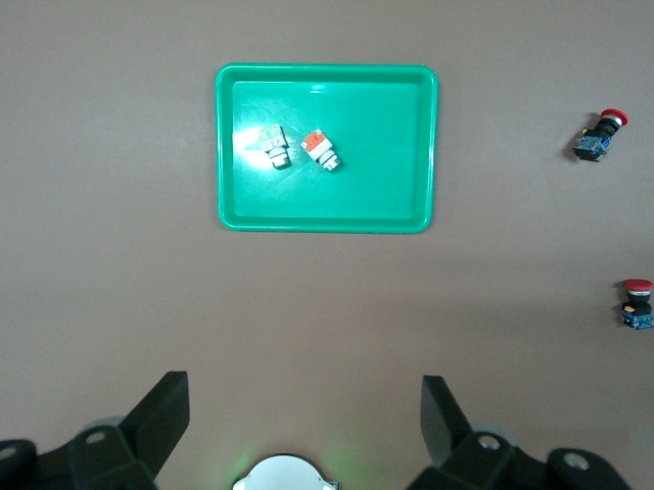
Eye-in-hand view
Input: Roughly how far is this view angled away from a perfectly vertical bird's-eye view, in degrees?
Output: 8°.
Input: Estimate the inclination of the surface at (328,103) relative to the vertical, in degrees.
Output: 90°.
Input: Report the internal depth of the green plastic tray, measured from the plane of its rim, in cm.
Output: 2.2 cm.
